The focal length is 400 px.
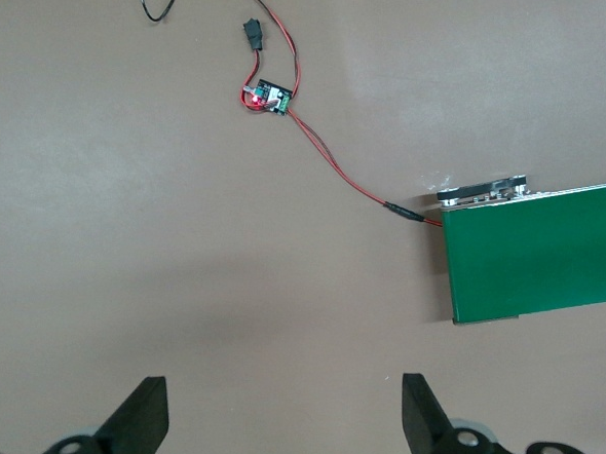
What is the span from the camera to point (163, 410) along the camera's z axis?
14.8 cm

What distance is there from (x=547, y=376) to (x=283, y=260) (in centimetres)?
43.7

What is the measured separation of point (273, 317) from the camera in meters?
0.603

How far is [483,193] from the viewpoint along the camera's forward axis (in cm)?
50.8

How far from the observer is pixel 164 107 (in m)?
0.571

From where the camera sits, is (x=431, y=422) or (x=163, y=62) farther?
(x=163, y=62)

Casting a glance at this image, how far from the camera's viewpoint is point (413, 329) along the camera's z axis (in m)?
0.590

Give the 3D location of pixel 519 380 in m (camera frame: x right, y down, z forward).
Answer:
(0.329, 0.234, 0.590)

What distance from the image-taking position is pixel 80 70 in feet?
1.878

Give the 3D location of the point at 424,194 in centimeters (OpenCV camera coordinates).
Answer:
(17.3, -4.6, 56.2)

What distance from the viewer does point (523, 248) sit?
493mm

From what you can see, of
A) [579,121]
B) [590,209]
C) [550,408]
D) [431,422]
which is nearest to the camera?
[431,422]

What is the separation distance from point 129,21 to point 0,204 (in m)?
0.337

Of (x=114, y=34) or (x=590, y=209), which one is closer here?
(x=590, y=209)

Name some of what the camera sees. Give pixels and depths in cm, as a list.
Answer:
- small circuit board (267, 97): 54.8 cm

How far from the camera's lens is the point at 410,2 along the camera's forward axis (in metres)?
0.529

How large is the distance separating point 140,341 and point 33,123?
0.360 meters

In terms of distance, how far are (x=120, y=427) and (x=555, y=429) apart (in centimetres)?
70.4
